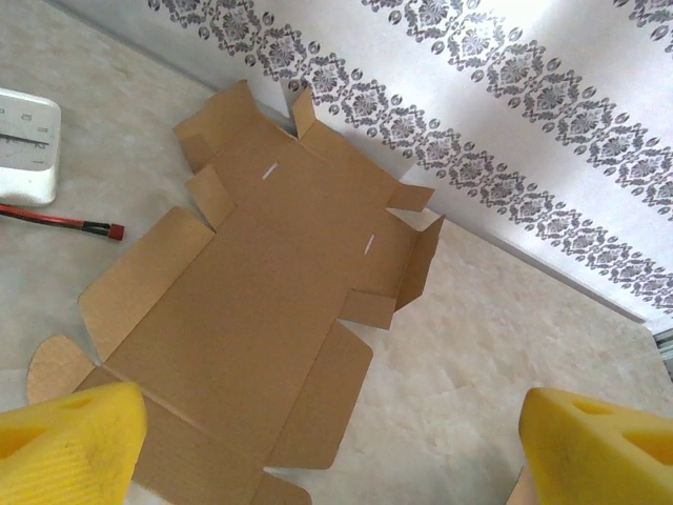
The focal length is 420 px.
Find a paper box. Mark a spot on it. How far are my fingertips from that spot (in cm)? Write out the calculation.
Where the fingertips would meet: at (333, 407), depth ≈ 9.4 cm
Paper box: at (218, 315), depth ≈ 35.6 cm
Ahead = object depth - fingertip depth = 35.6 - 9.4 = 26.2 cm
Right of the fingertips ≈ -9.7 cm
Down from the fingertips ≈ 1.7 cm
Distance = √(ahead² + right² + down²) = √(26.2² + (-9.7)² + 1.7²) = 28.0 cm
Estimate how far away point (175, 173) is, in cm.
41.3
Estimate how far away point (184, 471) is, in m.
0.284
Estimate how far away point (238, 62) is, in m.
0.507
